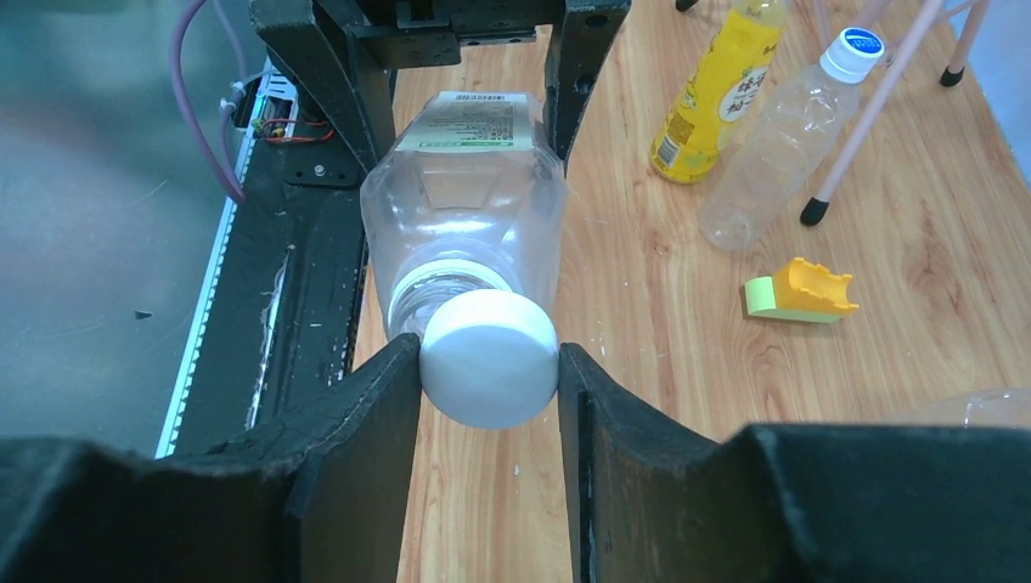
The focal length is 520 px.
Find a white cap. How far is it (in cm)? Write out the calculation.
Pixel: (489, 355)
Endpoints: (488, 290), (488, 429)
Size in the image = 429 - 290 = 139 px
True size ≈ 4.0 cm
Distance from the camera = focal length × true size / size in the image = 520 × 4.0 / 139 = 15.0 cm
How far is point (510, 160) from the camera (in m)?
0.183
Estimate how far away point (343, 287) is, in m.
0.457
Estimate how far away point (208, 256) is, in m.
0.457
